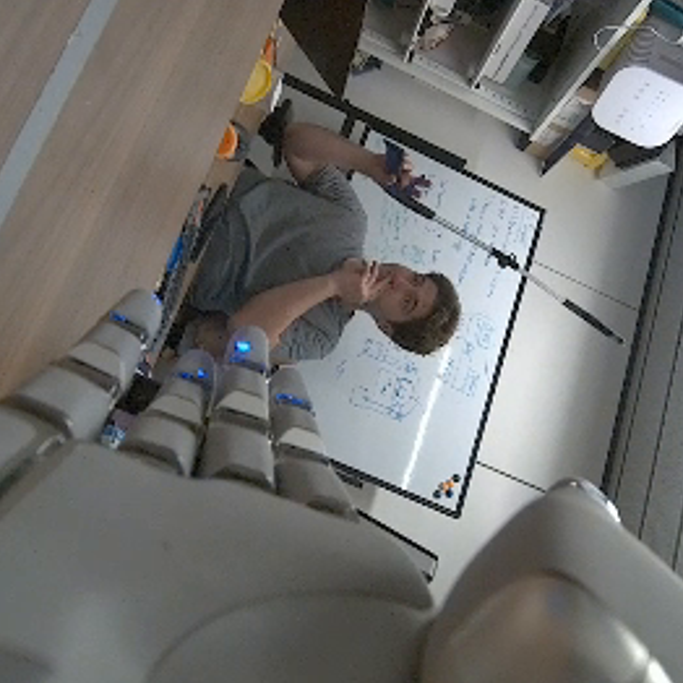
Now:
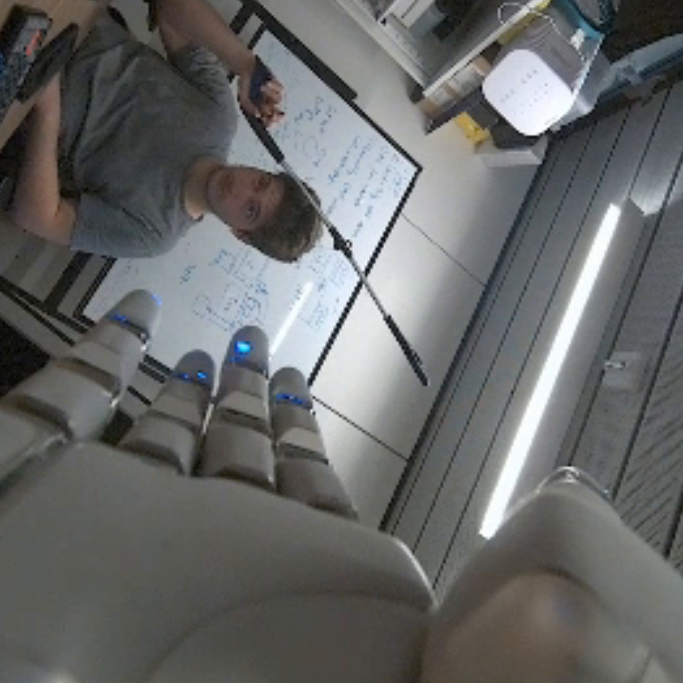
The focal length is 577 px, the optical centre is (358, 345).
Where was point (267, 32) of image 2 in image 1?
[372, 131]
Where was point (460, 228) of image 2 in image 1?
[597, 257]
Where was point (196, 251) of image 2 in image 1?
[348, 346]
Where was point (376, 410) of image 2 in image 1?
[546, 466]
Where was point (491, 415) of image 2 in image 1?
[680, 447]
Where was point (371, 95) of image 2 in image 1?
[479, 156]
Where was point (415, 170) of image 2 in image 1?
[539, 214]
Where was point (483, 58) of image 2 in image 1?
[587, 88]
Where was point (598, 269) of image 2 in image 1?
out of view
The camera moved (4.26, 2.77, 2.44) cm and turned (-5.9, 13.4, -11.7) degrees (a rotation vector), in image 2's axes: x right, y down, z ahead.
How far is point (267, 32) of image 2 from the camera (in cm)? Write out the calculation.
Same point in image 1: (372, 131)
Lens distortion: small, but non-square pixels can throw off triangulation
Depth by eye: about 163.2 cm
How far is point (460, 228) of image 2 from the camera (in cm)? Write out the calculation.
Same point in image 1: (597, 257)
Lens distortion: small, but non-square pixels can throw off triangulation
Depth by eye: about 230.2 cm
